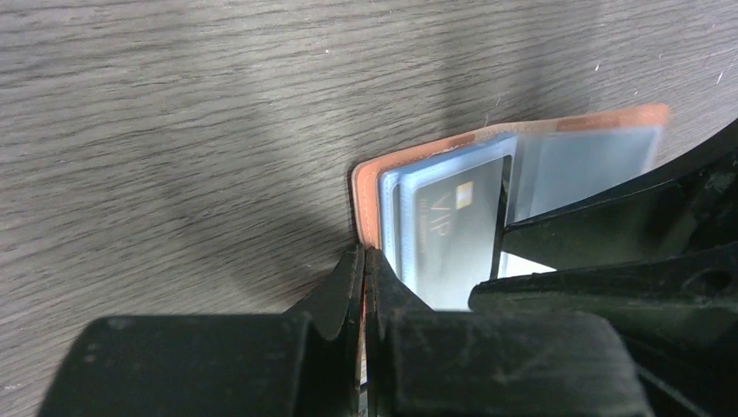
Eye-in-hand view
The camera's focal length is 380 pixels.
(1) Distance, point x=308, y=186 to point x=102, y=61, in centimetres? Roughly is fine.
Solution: 6
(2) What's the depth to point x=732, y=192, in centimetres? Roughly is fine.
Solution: 12
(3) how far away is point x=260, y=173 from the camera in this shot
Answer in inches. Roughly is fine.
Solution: 5
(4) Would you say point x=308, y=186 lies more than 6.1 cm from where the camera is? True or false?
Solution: True
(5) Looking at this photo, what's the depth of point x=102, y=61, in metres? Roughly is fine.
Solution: 0.09
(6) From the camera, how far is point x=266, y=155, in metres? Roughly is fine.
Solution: 0.12
